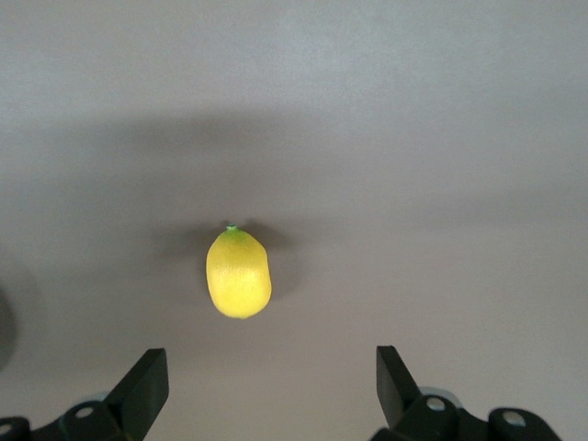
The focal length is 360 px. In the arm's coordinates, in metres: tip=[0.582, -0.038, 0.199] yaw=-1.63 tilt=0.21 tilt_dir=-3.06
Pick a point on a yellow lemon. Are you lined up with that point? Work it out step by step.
Yellow lemon: pixel (240, 274)
Going straight down, the gripper lands at: (277, 216)
Error right in the image ≈ -0.033 m
Error up in the image ≈ -0.035 m
Image right, in the arm's axes = (cos(yaw), sin(yaw)) = (cos(-1.63), sin(-1.63)) = (-0.059, -0.998)
Image up, in the arm's axes = (-sin(yaw), cos(yaw)) = (0.998, -0.059)
Move = error right × image right + error up × image up = -0.033 × (-0.059, -0.998) + (-0.035) × (0.998, -0.059) = (-0.033, 0.035) m
Target = tip + move = (0.582, -0.038) + (-0.033, 0.035) = (0.549, -0.003) m
Distance to move = √((-0.033)² + 0.035²) = 0.048 m
Lined up (within 0.02 m)? 0.048 ≥ 0.02, so no
